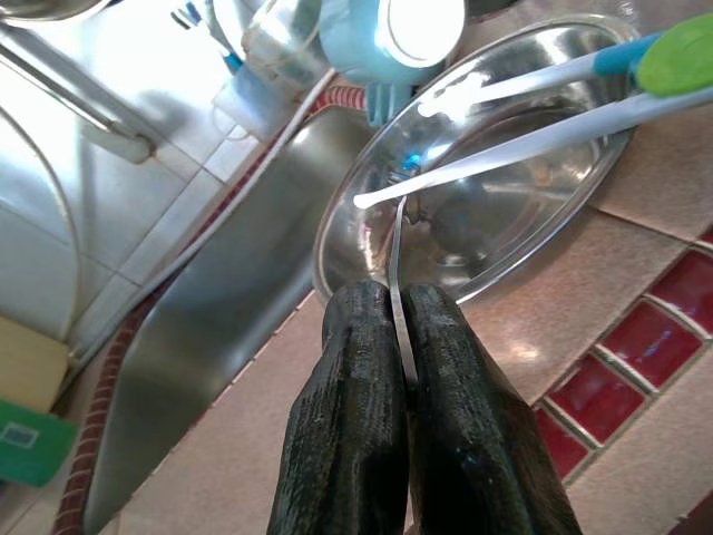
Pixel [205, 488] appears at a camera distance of 8.6 inches.
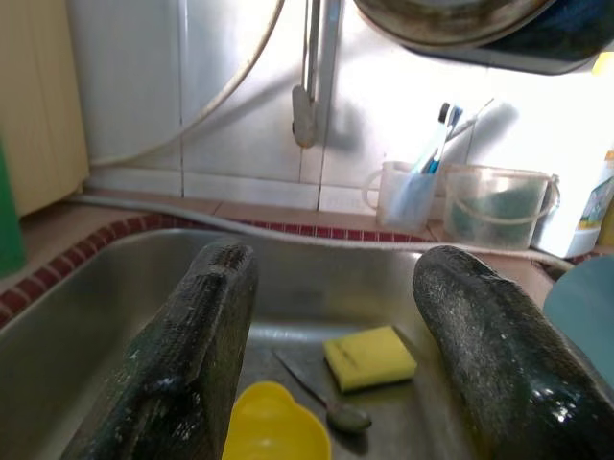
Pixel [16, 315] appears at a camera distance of 11.1 inches.
